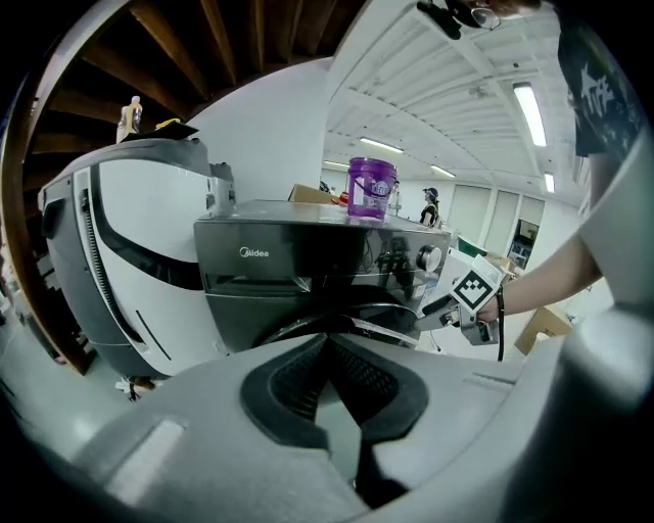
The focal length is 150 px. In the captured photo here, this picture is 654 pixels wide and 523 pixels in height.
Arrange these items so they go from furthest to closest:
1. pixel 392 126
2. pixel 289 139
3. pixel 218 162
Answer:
pixel 392 126 > pixel 289 139 > pixel 218 162

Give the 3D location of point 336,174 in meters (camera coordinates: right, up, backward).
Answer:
(0.429, 3.216, -5.328)

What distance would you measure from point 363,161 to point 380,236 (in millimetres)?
305

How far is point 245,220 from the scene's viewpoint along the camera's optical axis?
21.4cm

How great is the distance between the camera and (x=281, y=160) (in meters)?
1.33

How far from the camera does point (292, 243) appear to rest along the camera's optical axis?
0.780 feet

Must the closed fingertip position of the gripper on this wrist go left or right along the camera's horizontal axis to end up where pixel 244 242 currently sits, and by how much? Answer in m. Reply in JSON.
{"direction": "left", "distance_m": 0.132}

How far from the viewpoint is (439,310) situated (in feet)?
0.86

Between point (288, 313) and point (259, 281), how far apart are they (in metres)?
0.09

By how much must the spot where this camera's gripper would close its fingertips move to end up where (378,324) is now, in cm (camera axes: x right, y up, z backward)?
(10.6, -8.4, -19.8)

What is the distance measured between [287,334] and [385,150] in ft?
16.57

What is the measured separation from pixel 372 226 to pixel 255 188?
1.44m

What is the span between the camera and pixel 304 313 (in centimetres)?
28.5

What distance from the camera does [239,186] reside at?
4.119 feet

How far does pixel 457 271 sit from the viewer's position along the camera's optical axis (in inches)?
81.77

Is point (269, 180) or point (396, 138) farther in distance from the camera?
point (396, 138)

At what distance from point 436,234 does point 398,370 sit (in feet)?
1.24

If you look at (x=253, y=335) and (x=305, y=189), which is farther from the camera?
(x=305, y=189)

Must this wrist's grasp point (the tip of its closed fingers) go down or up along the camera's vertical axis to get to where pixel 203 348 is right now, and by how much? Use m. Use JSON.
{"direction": "down", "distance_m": 0.281}

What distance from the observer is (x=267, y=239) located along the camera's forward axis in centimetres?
22.8

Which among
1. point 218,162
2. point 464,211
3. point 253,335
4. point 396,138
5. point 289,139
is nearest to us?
point 253,335

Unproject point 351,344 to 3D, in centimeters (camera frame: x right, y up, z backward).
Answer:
(1.6, -5.3, -8.9)

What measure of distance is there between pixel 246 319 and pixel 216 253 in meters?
0.14

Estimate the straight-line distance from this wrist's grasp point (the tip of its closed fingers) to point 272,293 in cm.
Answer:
18.6

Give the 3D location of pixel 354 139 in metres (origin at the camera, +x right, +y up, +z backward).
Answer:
(0.746, 3.131, -3.375)

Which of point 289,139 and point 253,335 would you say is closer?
point 253,335

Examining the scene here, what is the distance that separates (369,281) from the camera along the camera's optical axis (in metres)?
0.31
